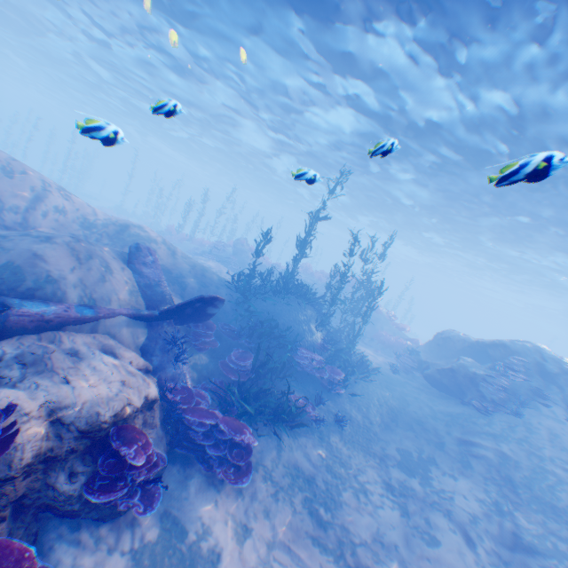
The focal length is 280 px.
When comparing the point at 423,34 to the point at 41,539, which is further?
the point at 423,34

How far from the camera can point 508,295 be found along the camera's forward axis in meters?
49.8

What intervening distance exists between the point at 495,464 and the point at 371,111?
53.9ft

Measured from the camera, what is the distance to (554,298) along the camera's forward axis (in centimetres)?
3844

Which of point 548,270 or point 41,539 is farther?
point 548,270

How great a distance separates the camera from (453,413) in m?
11.8

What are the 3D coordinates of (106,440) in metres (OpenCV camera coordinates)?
(-2.99, 2.64, 4.79)

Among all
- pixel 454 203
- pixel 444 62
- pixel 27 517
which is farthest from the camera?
pixel 454 203

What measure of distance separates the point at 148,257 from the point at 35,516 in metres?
6.48

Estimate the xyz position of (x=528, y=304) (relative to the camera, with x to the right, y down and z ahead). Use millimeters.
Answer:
(43908, 3745, 51000)

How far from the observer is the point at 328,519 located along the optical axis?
704cm

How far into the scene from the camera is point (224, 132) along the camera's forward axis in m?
28.9

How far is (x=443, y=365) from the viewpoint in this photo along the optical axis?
14367 millimetres

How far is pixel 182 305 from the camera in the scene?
26.3ft

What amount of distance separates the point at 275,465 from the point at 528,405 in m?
11.2

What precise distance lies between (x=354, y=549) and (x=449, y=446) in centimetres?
554

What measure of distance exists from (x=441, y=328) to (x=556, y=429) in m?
7.56

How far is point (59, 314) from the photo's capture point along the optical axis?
5988 mm

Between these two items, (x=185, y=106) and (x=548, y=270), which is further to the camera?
(x=548, y=270)

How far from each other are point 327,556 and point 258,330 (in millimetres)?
7093

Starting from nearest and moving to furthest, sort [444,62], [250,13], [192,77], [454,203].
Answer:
[444,62]
[250,13]
[192,77]
[454,203]

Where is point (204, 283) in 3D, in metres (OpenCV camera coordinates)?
(-3.32, -0.02, 11.86)

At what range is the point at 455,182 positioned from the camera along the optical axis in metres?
18.8
